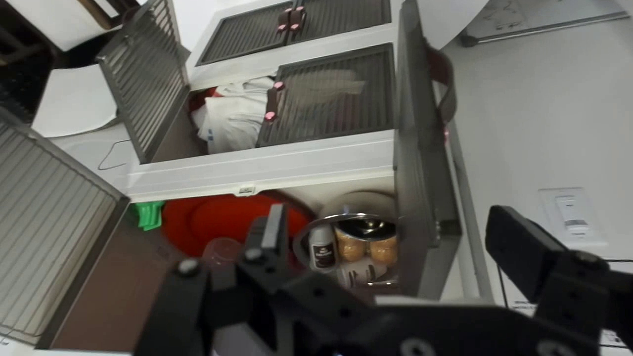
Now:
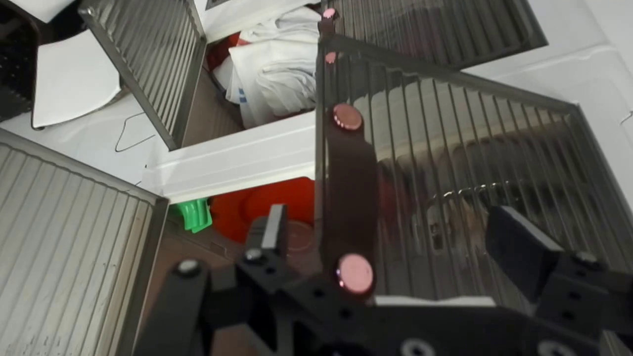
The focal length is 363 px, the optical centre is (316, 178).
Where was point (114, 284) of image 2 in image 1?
[72, 253]
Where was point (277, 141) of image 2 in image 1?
[219, 166]
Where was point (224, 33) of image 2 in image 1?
[204, 86]
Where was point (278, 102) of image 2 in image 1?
[236, 143]
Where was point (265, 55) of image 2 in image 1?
[232, 107]
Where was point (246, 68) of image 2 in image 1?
[216, 114]
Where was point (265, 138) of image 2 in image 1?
[212, 163]
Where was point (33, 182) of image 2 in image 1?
[33, 163]
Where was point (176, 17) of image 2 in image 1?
[168, 67]
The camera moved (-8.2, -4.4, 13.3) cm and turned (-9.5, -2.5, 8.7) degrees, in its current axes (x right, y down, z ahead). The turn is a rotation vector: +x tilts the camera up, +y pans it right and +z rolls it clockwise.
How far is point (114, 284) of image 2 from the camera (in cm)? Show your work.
Match in image 1: (72, 253)
Lens distortion: small
Without the rotation = (72, 253) rotated by (9.5, 2.5, -8.7) degrees = (109, 224)
Disparity in y = 224 - 284 = -60 px
Pixels from centre = 224 - 178 = 46 px
Depth = (focal length * move down - pixels from centre * move ahead) / disparity = (363 * (-4.4) - 46 * 13.3) / (-60) = (-1597.2 - 611.8) / (-60) = -2209 / (-60) = 36.8 cm
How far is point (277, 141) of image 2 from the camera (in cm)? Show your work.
Match in image 1: (219, 166)
Lens distortion: small
Without the rotation = (219, 166) rotated by (9.5, 2.5, -8.7) degrees = (229, 119)
Disparity in x = 229 - 277 = -48 px
Pixels from centre = 229 - 316 = -87 px
Depth = (focal length * move right - pixels from centre * move ahead) / disparity = (363 * (-8.2) - (-87) * 13.3) / (-48) = (-2976.6 - (-1157.1)) / (-48) = -1819.5 / (-48) = 37.9 cm
